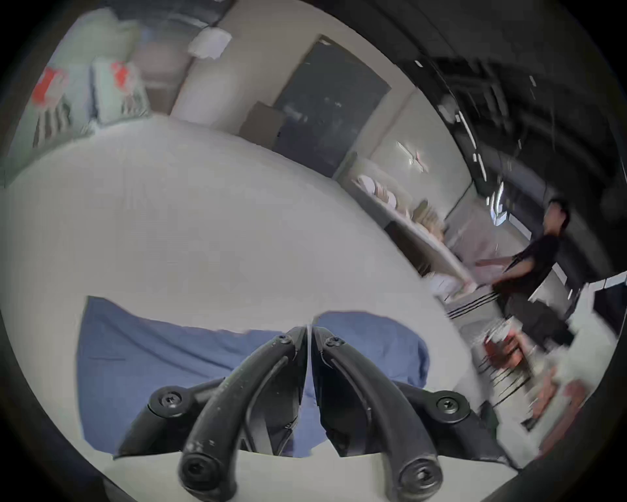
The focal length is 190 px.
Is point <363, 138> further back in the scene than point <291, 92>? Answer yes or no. Yes.
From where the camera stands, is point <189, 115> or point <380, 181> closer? Point <189, 115>.
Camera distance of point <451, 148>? ~10.5 feet.
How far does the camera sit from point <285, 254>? ~1.1 feet.
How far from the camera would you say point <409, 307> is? ~1.5 feet.
